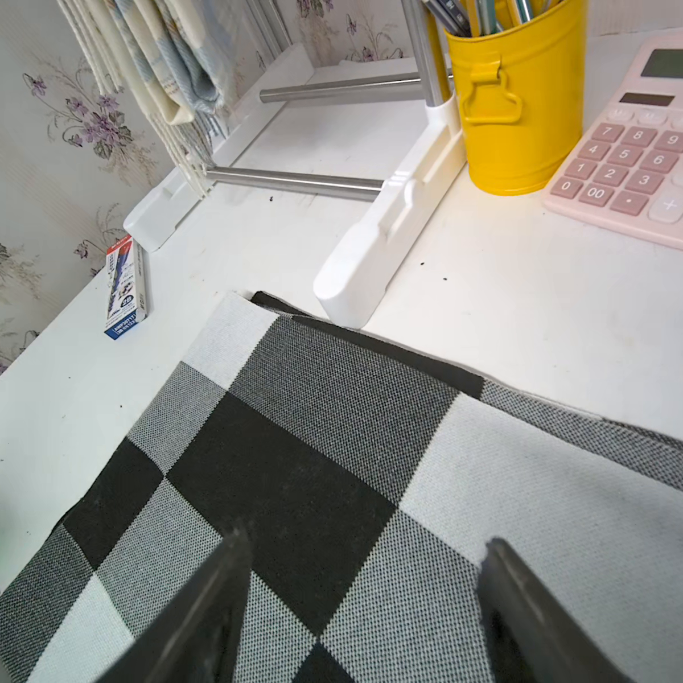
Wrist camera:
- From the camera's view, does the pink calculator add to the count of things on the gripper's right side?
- yes
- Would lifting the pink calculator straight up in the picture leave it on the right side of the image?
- yes
